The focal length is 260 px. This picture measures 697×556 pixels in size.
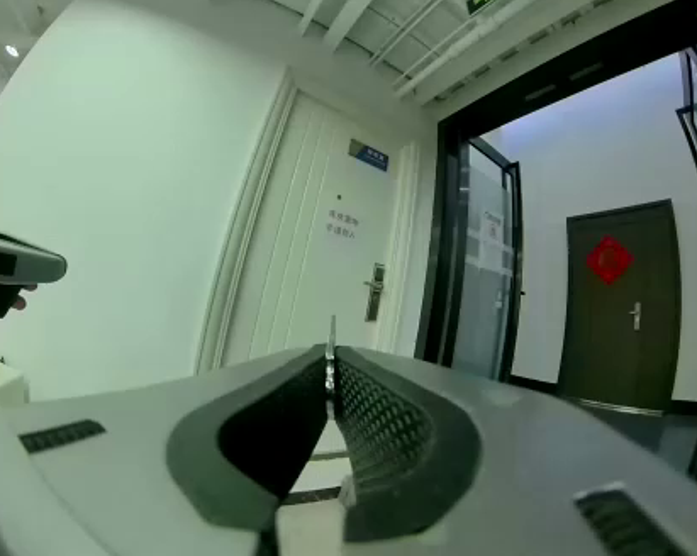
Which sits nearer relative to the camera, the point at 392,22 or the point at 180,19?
the point at 180,19

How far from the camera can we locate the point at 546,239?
3101 millimetres

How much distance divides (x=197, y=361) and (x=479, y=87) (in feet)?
7.728

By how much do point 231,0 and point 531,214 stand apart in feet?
13.968

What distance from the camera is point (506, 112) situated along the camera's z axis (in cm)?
139.5

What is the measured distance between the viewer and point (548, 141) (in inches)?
118.03

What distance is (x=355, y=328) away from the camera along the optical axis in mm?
1431

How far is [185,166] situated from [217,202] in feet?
0.714

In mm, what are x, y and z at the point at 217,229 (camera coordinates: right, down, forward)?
(-566, -196, 1014)

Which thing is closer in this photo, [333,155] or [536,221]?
[333,155]

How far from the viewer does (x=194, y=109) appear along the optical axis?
89.8cm

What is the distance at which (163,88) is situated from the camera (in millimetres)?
809

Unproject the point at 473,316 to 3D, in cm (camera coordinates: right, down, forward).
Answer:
(82.4, 26.9, 163.8)

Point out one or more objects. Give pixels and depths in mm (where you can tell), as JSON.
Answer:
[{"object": "lock", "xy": [375, 294], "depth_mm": 1483}, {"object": "red ornament", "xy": [609, 258]}, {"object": "thin metal key", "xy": [331, 353], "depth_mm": 111}]

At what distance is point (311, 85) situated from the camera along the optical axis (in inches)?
47.34

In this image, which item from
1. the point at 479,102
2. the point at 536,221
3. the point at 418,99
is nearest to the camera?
the point at 479,102

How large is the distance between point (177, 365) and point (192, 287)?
0.341 metres

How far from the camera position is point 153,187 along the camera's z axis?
2.806 ft
